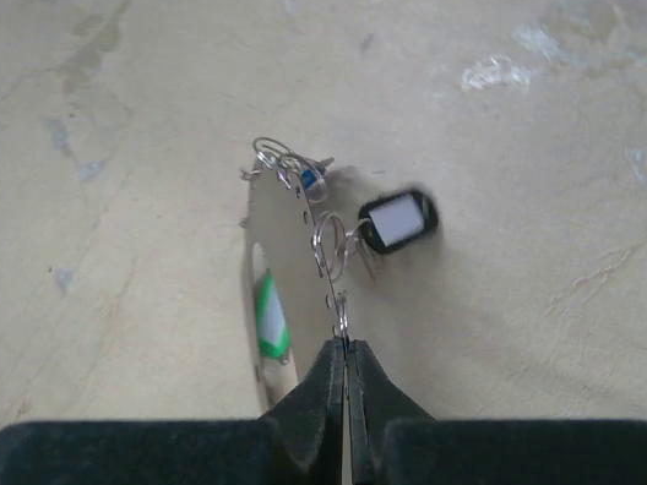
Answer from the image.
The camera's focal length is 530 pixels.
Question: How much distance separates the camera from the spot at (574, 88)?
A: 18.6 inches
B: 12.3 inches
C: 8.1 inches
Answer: C

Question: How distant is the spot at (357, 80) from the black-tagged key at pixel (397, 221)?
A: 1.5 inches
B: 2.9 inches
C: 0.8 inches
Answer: B

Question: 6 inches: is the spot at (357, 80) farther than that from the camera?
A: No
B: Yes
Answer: B

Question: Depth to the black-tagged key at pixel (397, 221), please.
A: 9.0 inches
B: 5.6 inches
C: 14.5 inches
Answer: A

